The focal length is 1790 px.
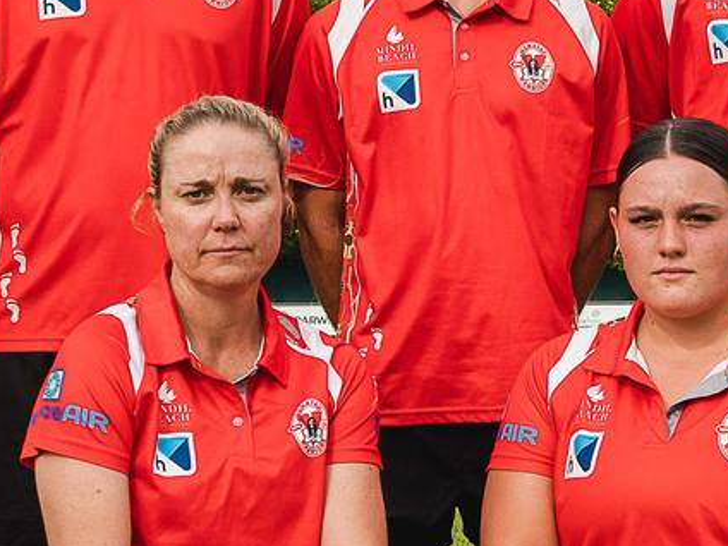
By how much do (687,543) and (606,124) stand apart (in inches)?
54.8

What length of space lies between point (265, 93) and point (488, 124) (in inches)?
27.3

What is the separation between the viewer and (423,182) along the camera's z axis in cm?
468

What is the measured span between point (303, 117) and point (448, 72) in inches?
17.5

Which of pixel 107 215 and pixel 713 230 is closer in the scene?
pixel 713 230

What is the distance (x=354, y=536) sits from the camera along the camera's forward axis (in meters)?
4.01

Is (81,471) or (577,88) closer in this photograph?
(81,471)

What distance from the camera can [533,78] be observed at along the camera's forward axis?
15.4ft

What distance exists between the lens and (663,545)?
3855 millimetres

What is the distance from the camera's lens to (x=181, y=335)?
13.2 ft

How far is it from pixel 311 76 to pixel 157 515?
1414 millimetres

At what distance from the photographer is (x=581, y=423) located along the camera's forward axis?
13.1ft

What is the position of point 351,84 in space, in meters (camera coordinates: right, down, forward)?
(-0.03, -0.50, 4.77)

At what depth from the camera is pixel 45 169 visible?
4.70m

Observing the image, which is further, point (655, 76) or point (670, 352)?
point (655, 76)

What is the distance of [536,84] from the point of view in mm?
4703

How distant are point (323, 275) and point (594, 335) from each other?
3.82 feet

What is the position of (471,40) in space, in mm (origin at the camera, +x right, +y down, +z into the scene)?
(285, -617, 4713)

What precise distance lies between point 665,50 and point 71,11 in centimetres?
163

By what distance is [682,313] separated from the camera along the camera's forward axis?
3906mm

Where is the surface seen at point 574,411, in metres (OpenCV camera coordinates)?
(0.47, 0.31, 4.01)
